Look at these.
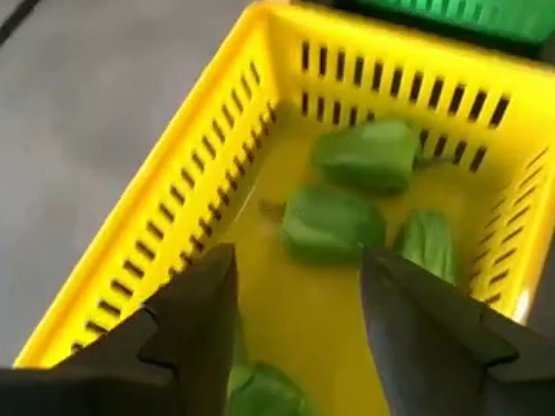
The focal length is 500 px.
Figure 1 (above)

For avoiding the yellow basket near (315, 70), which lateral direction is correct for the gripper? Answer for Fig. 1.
left
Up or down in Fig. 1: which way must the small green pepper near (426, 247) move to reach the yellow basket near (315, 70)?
up
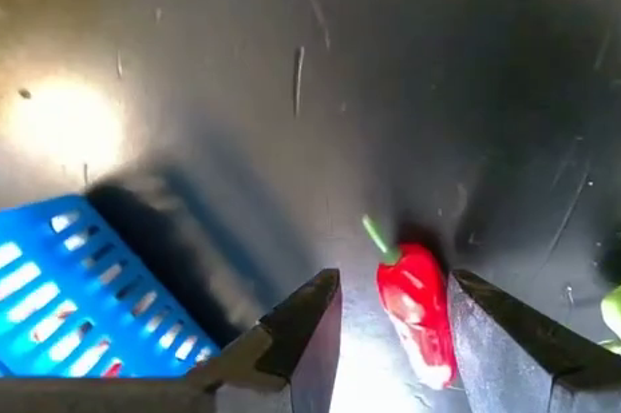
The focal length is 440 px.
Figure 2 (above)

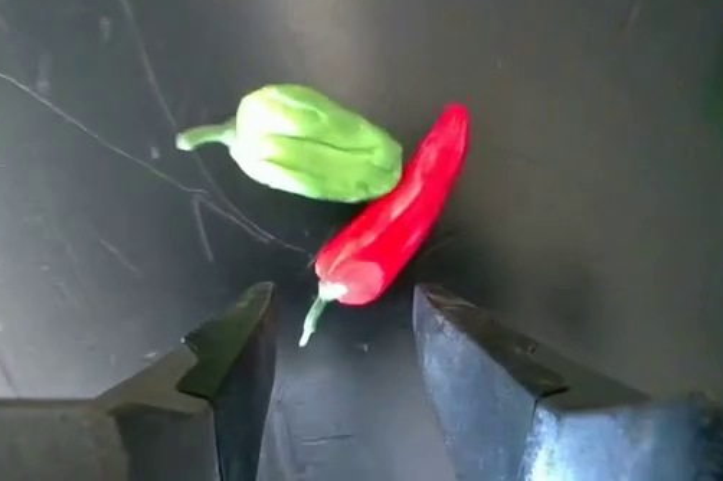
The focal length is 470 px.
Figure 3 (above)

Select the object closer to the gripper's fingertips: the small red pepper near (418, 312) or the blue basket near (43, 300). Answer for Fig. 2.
small red pepper
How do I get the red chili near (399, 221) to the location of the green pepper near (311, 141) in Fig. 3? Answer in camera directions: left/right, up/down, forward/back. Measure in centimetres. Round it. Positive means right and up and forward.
[-2, 2, 0]
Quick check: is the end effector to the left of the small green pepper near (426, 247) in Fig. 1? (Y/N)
Y.
